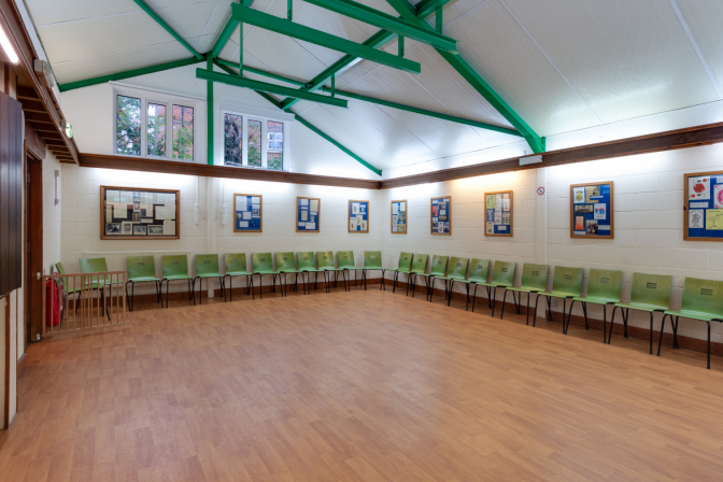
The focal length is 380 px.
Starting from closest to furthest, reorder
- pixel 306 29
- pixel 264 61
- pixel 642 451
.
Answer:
pixel 642 451
pixel 306 29
pixel 264 61

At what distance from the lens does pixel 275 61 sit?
271 inches

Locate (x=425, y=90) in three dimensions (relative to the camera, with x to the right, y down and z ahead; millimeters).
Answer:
(1048, -2486, 6184)

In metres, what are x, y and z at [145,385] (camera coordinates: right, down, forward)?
(-2.02, 1.35, 3.54)

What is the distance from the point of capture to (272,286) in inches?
337

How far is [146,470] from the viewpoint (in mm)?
2323

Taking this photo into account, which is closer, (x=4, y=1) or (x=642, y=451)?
(x=4, y=1)

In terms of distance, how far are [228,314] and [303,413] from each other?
12.4 ft

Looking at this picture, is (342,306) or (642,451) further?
(342,306)

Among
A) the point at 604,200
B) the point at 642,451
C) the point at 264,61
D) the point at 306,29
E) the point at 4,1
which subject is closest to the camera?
the point at 4,1

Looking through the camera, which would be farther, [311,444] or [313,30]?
[313,30]

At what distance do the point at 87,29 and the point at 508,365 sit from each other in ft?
22.2

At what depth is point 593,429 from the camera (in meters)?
2.89

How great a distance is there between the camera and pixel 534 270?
638 cm

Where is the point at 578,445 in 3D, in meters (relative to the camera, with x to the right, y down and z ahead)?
(1.48, 1.40, 2.67)

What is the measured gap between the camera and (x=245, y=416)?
3002mm

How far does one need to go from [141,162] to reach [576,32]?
7.16 meters

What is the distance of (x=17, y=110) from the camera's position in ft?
8.15

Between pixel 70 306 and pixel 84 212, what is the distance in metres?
1.62

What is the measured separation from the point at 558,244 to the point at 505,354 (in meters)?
2.57

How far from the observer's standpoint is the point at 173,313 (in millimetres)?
6423

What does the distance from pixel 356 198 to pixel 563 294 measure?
18.1 feet

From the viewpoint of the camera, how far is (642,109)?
197 inches
